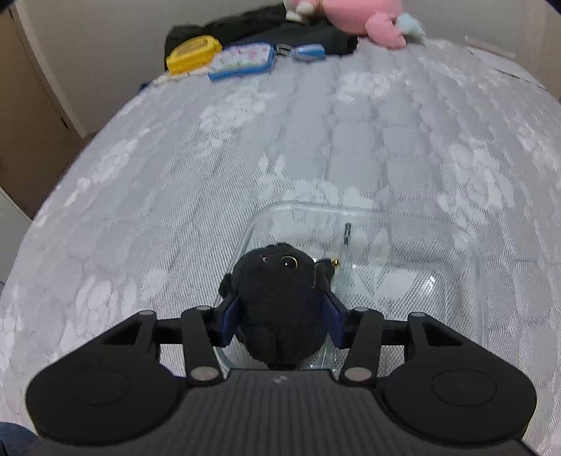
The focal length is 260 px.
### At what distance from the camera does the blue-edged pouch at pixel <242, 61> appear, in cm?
About 48.7 centimeters

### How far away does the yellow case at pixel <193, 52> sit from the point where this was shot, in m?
About 0.555 meters

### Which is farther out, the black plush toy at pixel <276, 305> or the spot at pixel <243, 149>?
The spot at pixel <243, 149>

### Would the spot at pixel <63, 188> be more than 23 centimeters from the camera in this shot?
Yes

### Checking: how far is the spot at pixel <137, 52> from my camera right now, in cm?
About 102.5 centimeters

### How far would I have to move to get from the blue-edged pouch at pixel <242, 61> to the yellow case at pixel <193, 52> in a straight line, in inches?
About 7.9 inches

